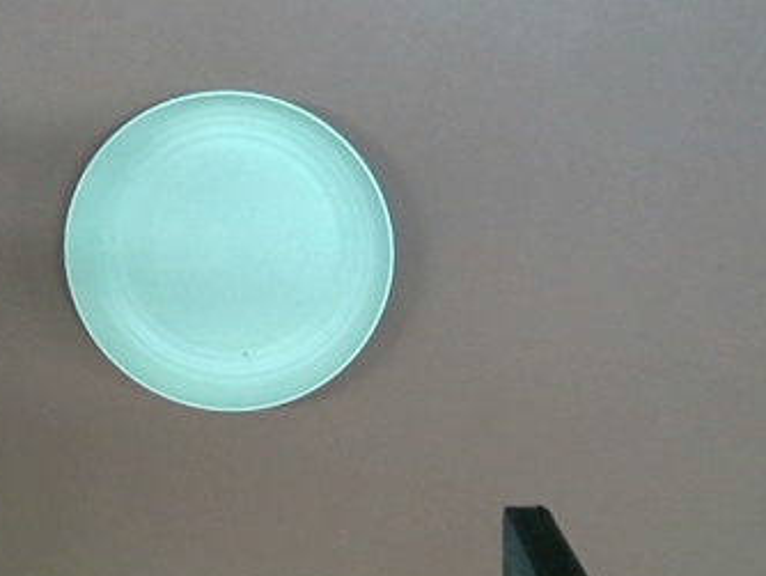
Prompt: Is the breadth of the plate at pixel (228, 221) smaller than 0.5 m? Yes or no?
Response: yes

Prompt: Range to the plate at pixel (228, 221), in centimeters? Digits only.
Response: 61.6

